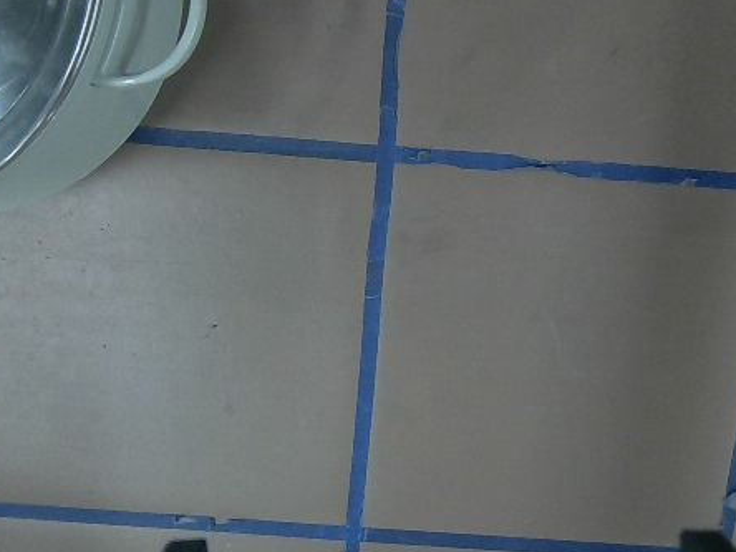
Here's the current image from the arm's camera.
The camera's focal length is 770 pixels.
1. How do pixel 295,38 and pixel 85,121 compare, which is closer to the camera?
pixel 85,121
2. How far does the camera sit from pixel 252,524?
approximately 0.485 m
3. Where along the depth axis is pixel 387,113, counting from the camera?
approximately 0.435 m
